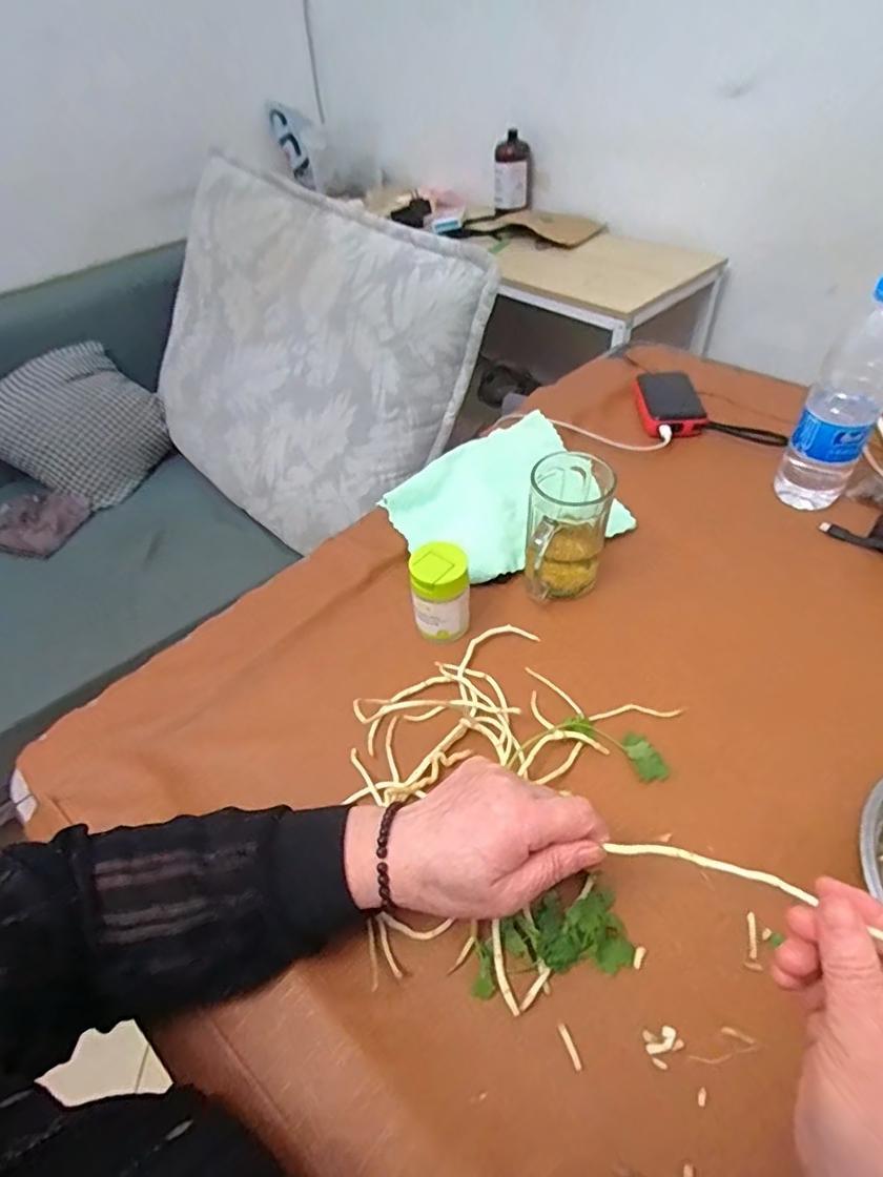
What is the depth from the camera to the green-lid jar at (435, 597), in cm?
52.3
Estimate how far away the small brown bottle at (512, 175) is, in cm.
127.6
